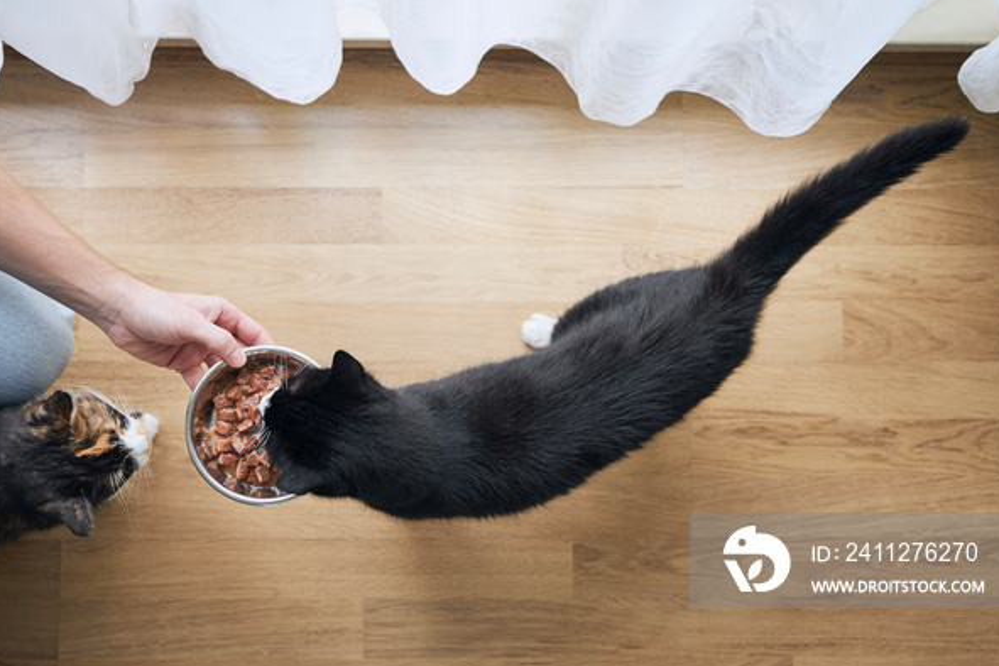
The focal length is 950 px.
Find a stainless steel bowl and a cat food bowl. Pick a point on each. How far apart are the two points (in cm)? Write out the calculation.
Stainless steel bowl: pixel (208, 420), depth ≈ 91.0 cm
Cat food bowl: pixel (239, 423), depth ≈ 89.7 cm
Gap across the image ≈ 3.2 cm
Depth gap = 91.0 - 89.7 = 1.3 cm
Distance = sqrt(gap across the image^2 + depth gap^2) = sqrt(3.2^2 + 1.3^2) = 3.5 cm
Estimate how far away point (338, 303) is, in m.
1.150
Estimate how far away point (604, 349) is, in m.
0.903
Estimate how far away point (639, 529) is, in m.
1.142
